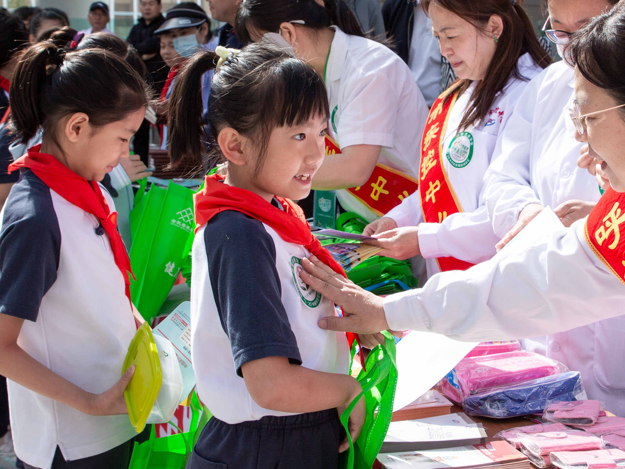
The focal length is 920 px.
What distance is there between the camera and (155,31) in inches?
216

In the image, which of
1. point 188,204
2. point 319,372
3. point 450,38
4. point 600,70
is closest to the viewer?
point 600,70

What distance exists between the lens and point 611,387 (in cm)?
219

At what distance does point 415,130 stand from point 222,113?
1.52m

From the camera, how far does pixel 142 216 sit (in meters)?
3.21

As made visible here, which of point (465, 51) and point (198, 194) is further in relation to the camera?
point (465, 51)

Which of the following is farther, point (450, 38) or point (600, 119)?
point (450, 38)

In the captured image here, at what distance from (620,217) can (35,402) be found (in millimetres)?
1263

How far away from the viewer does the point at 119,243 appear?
2.11m

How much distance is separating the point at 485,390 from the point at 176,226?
146 cm

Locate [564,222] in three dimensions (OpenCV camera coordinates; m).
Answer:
(0.56, -0.02, 2.01)

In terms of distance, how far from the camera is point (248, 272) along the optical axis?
4.99 feet

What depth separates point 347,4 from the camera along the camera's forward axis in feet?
10.2

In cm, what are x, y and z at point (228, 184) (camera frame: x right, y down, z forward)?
(-15, -9, 169)

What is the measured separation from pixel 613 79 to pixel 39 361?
133 cm

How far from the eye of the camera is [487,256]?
242 cm

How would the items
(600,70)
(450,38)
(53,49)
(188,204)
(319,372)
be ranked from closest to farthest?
1. (600,70)
2. (319,372)
3. (53,49)
4. (450,38)
5. (188,204)

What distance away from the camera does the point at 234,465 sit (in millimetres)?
1596

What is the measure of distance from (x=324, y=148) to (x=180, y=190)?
1.30 meters

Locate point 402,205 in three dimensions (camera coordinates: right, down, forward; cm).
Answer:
(28, -9, 287)

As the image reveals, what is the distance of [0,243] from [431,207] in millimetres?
1192

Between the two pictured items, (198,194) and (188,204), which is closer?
(198,194)

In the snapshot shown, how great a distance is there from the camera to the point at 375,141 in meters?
2.96
